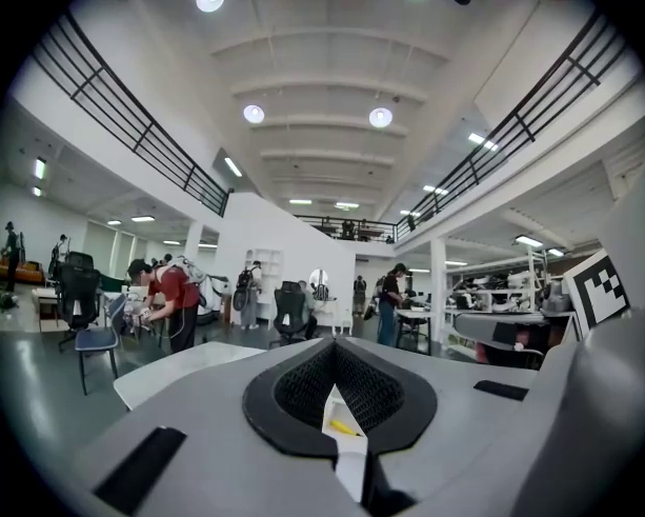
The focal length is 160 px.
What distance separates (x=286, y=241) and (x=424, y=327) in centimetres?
403.6

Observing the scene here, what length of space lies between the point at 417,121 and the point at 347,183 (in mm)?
3591

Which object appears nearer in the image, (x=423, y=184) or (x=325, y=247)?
(x=325, y=247)

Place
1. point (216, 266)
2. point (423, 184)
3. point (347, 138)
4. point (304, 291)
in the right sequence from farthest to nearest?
point (423, 184), point (347, 138), point (216, 266), point (304, 291)

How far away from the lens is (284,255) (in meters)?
3.77

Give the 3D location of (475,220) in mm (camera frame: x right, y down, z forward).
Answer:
(2549, -650, 1991)

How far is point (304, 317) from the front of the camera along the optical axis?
2380 millimetres

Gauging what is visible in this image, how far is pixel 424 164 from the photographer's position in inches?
141.26

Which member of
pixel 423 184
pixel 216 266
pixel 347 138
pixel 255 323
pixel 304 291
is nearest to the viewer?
pixel 304 291

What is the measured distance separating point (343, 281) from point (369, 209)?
5411mm

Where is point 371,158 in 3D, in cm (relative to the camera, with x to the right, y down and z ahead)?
(172.8, -357.7, 498.1)

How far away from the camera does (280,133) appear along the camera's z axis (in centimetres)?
431.9

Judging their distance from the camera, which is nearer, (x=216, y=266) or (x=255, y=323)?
(x=255, y=323)

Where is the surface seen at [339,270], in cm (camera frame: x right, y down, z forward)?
(40.3, 27.8, 378.0)

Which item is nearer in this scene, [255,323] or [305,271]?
[255,323]

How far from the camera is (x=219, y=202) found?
4.03 meters

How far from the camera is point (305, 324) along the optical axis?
2.39 meters

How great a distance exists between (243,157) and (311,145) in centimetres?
230.4

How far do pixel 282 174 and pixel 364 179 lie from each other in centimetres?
340.0

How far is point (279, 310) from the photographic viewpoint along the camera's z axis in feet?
7.56

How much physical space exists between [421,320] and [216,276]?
459.8 cm

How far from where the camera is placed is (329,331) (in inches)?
131.11

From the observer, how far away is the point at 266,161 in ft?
17.89
